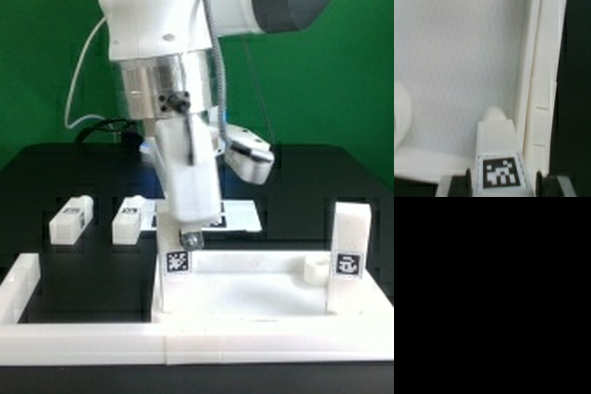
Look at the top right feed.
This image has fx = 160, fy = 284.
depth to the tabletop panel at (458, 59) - 16.6 cm
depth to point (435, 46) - 16.3 cm
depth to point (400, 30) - 16.0 cm
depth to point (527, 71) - 14.6 cm
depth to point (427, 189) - 18.2 cm
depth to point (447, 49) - 16.4 cm
